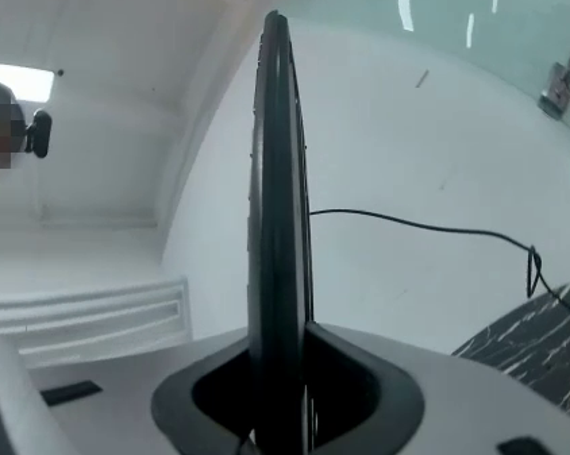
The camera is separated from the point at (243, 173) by 110.6 cm.
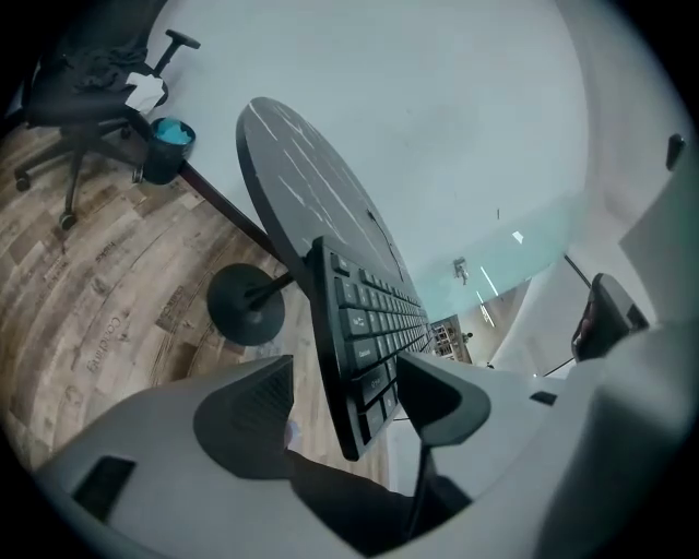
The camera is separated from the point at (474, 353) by 475.3 cm.
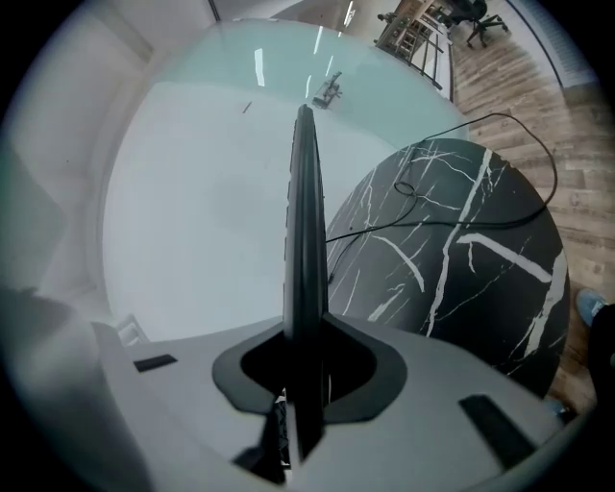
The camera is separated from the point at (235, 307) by 81.1 cm.
